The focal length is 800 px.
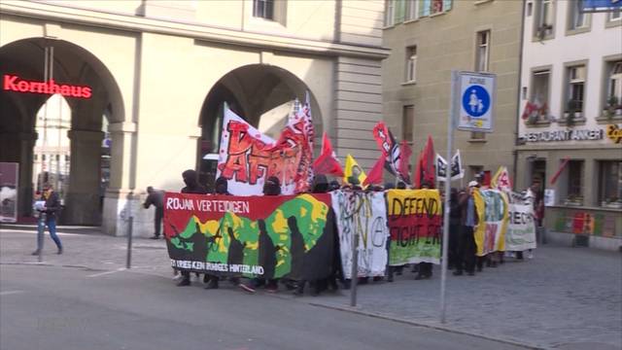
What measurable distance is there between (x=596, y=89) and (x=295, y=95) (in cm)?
1099

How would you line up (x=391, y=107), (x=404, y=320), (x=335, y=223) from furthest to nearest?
(x=391, y=107)
(x=335, y=223)
(x=404, y=320)

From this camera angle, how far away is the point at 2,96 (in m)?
32.5

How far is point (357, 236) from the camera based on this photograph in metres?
12.1

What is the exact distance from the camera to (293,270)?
12.6 meters

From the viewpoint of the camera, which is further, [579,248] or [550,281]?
[579,248]

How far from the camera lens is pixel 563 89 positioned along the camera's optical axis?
3069cm

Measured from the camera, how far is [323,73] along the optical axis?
88.6ft

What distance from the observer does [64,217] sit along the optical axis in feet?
97.9

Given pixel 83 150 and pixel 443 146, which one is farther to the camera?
pixel 443 146

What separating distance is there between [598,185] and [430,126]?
35.8 ft

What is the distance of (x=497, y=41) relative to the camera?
3434 cm

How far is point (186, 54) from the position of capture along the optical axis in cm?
2438

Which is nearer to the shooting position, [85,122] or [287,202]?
[287,202]

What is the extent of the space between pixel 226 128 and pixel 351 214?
3145mm

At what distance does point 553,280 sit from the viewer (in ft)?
53.2

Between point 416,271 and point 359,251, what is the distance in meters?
2.85

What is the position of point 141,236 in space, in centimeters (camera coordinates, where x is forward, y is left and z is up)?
(2359, 502, -183)

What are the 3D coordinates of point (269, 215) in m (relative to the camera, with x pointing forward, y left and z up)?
(13.00, 0.67, -0.66)

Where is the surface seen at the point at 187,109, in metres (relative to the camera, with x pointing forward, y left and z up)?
(24.48, 3.81, 2.02)

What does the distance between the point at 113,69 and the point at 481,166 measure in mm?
18093

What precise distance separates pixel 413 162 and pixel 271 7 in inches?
621

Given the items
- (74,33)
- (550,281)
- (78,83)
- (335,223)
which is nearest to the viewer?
(335,223)
